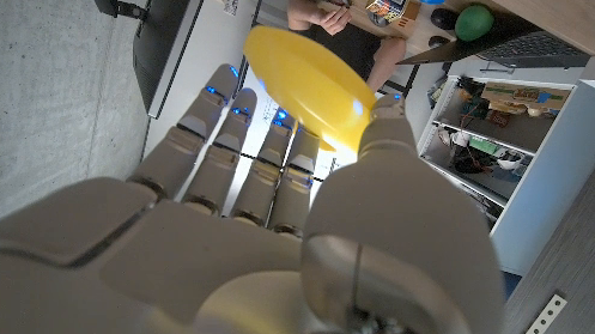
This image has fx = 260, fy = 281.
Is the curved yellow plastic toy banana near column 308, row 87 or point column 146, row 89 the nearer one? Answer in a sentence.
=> For the curved yellow plastic toy banana near column 308, row 87 versus point column 146, row 89, closer to the camera is the curved yellow plastic toy banana near column 308, row 87.
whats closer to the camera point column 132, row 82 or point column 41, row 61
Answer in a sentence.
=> Between point column 41, row 61 and point column 132, row 82, the nearer to the camera turns out to be point column 41, row 61.
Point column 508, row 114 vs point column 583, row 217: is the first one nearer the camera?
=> no
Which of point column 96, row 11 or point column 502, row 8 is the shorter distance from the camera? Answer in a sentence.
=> In the comparison between point column 96, row 11 and point column 502, row 8, the closer to the camera is point column 502, row 8.
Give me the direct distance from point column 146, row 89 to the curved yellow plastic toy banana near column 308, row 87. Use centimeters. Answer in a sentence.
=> The Euclidean distance from point column 146, row 89 to the curved yellow plastic toy banana near column 308, row 87 measures 64 centimetres.
